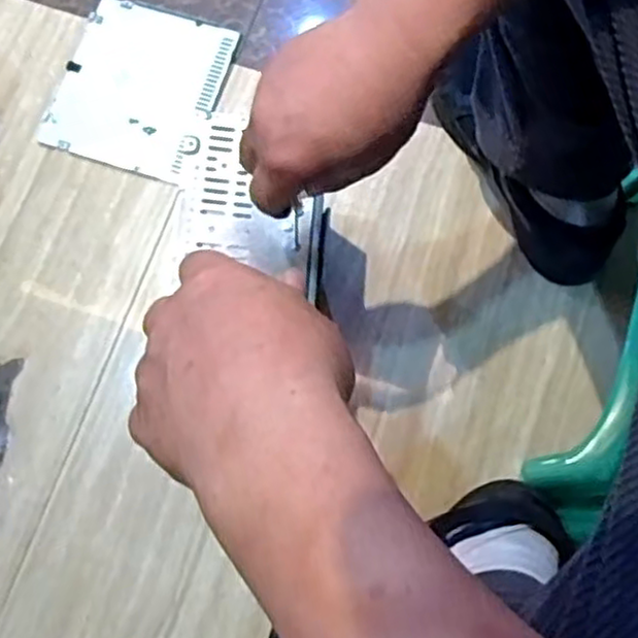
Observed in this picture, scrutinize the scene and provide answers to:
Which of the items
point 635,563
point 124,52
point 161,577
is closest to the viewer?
point 635,563

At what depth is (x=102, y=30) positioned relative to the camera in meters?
0.776

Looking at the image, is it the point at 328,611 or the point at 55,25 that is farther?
the point at 55,25

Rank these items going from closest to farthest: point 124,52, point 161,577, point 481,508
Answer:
point 481,508 → point 161,577 → point 124,52

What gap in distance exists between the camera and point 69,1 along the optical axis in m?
0.787

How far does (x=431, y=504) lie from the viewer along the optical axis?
2.192 feet

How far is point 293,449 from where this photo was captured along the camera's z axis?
0.233 m

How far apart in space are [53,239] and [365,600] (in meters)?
0.606

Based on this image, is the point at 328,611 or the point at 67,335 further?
the point at 67,335

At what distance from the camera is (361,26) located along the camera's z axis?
0.352 meters

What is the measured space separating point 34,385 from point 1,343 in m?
0.053

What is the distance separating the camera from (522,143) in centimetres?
59.3

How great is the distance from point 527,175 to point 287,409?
17.15 inches

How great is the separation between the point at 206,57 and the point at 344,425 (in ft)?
2.049

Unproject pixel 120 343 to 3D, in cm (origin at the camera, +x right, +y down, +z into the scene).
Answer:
(-18.7, 2.2, 71.1)

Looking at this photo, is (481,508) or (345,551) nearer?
(345,551)

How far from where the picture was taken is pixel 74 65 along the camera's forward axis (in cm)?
76.7

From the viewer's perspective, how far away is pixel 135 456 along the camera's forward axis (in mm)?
693

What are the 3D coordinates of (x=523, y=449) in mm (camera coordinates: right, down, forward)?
(184, 117, 684)

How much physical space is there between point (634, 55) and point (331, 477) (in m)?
0.284

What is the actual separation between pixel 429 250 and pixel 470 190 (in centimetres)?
7.3

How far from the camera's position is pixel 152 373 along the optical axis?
29.8 centimetres

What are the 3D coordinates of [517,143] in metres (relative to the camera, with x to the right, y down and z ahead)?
(0.162, -0.142, 0.595)
